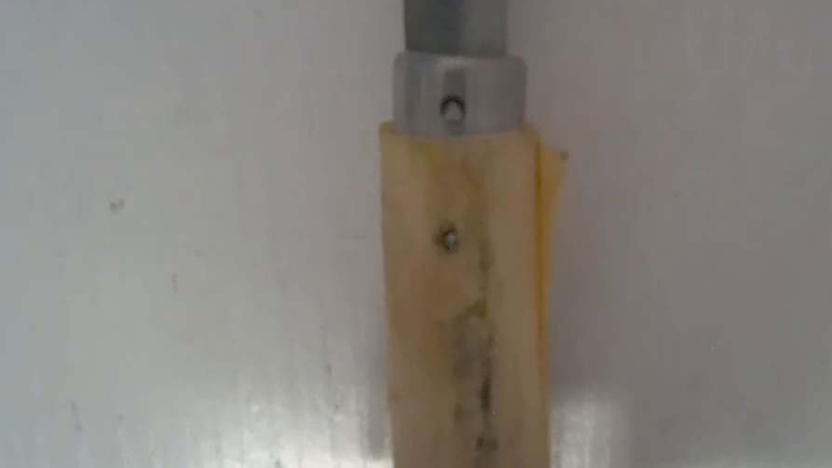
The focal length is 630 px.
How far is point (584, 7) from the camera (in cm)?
8.7
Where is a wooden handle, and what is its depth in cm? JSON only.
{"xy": [472, 189], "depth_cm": 8.1}
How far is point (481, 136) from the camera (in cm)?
8.1
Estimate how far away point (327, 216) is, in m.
0.097
